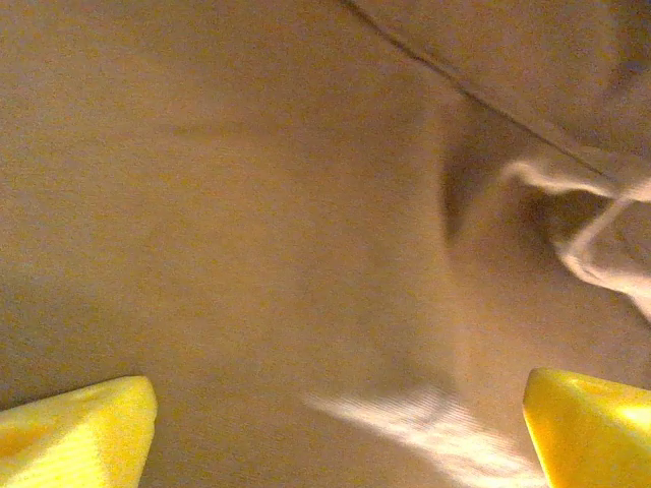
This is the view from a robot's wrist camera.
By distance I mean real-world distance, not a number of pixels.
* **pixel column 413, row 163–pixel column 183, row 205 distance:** 6.8 centimetres
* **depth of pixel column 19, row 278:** 8.4 centimetres
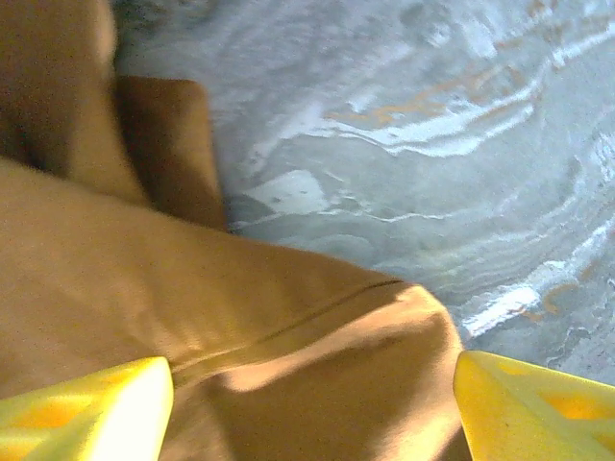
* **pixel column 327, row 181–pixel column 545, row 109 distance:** 8.9 centimetres
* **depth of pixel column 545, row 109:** 14.4 centimetres
